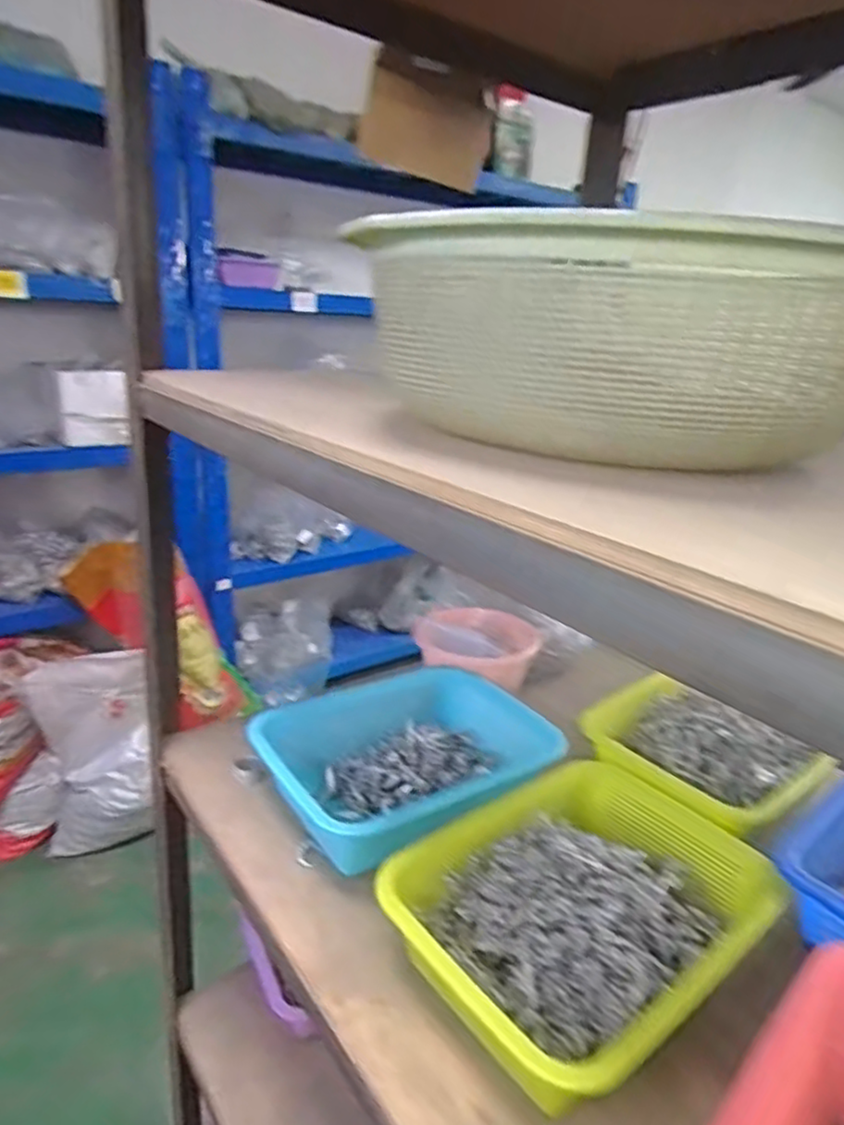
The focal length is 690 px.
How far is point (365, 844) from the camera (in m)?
0.637
